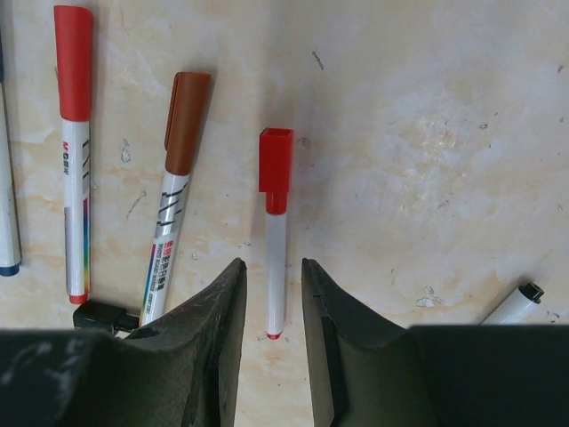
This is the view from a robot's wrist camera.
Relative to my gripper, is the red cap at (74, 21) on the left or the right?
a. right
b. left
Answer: b. left
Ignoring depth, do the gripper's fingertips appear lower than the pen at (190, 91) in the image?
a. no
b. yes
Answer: b. yes
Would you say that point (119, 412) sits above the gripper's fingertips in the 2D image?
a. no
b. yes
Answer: a. no
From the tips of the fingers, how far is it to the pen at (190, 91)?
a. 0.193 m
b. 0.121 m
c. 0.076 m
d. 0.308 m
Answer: c. 0.076 m
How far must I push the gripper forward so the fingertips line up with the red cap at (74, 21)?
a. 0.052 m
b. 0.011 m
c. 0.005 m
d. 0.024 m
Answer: a. 0.052 m
